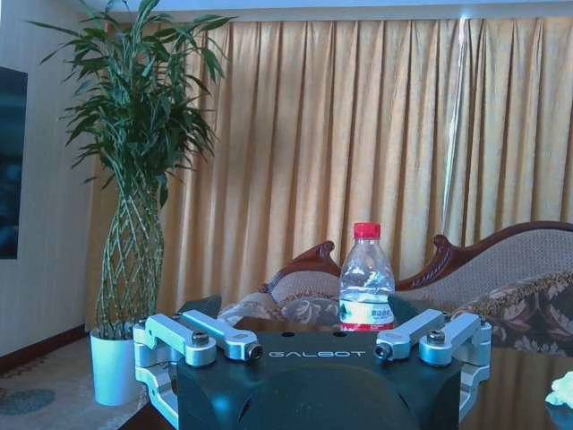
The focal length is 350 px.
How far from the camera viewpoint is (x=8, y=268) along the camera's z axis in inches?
79.81

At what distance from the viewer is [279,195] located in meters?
2.443

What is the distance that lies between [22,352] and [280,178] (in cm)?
193.3

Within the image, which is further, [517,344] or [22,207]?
[22,207]

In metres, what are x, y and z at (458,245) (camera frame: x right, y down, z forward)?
(1.080, 0.160, 2.233)

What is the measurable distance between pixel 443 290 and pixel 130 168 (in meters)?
1.686

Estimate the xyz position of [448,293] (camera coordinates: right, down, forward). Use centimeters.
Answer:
(77.3, 35.5, 169.7)

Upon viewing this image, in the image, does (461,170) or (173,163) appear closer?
(173,163)

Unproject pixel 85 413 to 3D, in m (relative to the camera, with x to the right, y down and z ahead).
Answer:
(-0.983, 0.936, 1.689)

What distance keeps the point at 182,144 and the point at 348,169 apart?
1.083 metres

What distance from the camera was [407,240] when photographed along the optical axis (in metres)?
2.285

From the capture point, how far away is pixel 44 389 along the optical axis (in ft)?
6.137

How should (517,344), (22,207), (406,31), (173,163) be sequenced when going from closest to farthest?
(517,344) → (173,163) → (22,207) → (406,31)

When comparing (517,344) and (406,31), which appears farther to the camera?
(406,31)

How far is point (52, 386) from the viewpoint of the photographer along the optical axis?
190.5cm

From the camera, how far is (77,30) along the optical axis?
237.6 centimetres

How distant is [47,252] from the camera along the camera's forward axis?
2288mm

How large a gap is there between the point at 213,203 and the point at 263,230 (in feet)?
1.319

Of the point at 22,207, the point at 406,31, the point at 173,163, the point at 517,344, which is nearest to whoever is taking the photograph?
the point at 517,344

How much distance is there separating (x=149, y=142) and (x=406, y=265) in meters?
1.692

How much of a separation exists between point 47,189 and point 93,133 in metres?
0.715

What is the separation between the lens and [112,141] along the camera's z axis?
1.772 metres

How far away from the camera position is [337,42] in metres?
2.380
